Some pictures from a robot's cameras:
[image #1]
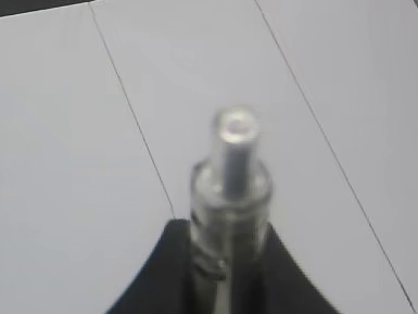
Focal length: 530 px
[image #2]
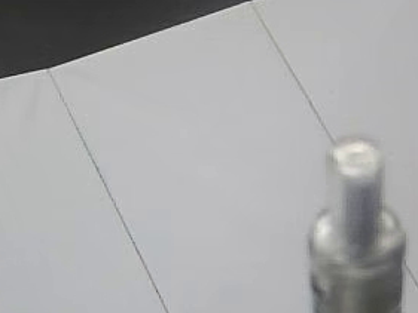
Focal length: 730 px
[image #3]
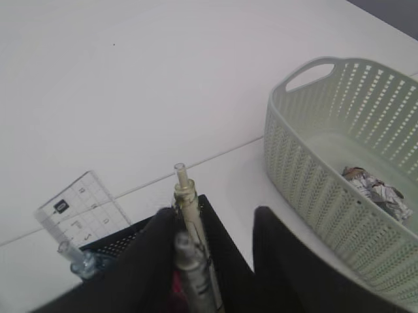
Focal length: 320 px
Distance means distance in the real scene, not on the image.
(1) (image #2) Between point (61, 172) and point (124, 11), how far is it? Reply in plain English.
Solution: Just about 18.4 inches.
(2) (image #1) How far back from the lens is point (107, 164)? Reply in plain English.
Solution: Roughly 39.9 inches from the viewpoint.
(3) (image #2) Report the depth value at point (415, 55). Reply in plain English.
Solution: About 50.6 inches from the camera.
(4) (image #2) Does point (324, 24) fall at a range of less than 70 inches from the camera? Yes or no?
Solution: yes
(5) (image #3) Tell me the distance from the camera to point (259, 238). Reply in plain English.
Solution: About 4.2 inches.
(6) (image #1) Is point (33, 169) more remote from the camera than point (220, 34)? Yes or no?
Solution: no
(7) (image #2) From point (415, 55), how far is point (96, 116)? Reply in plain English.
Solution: Roughly 22.3 inches in a straight line.
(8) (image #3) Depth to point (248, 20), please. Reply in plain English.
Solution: Estimated at 22.6 inches.
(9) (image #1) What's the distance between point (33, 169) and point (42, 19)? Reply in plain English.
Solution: The distance is about 12.3 inches.
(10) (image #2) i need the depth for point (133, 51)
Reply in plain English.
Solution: Somewhere near 47.7 inches.
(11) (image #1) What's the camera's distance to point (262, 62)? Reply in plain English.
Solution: Point (262, 62) sits about 45.3 inches away.
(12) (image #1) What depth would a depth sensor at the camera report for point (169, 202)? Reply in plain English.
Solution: Its depth is about 40.0 inches.
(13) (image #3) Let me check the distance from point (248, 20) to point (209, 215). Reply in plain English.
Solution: Approximately 18.6 inches.
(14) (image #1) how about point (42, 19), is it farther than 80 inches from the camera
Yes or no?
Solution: no
